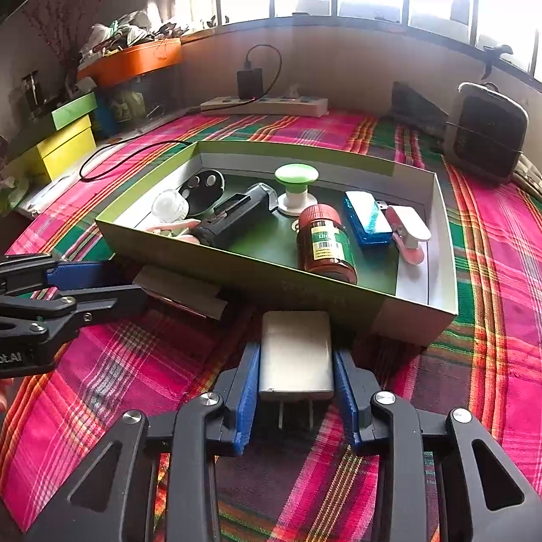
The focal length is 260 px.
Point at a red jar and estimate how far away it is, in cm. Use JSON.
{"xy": [325, 244], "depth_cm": 13.2}
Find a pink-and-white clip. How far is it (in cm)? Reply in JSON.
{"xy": [409, 236], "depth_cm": 15.5}
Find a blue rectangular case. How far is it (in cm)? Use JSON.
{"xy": [367, 216], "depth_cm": 17.3}
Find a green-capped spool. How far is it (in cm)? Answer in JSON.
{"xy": [296, 184], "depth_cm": 17.6}
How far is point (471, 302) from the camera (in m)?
0.148
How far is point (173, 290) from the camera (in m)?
0.145
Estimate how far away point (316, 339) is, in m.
0.113
